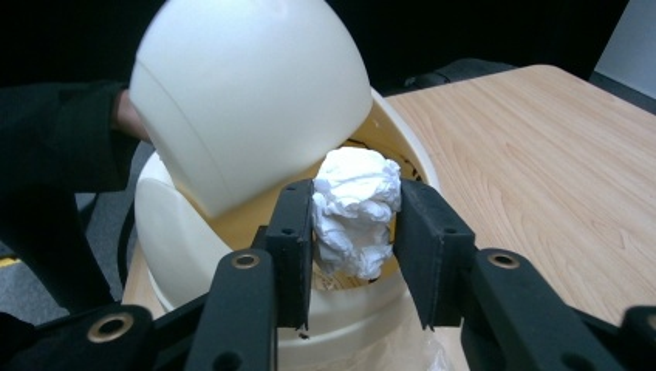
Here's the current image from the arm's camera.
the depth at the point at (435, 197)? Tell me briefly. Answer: 9.2 centimetres from the camera.
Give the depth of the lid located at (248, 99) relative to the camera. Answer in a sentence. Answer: It's roughly 10.5 centimetres from the lens.
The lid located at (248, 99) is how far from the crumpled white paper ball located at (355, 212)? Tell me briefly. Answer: Roughly 4.9 centimetres.
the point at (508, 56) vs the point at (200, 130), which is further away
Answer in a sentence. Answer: The point at (508, 56), it's more distant.
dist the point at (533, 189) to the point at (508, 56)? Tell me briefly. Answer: ~151.7 centimetres
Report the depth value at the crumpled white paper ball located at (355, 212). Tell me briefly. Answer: Somewhere near 9.1 centimetres.
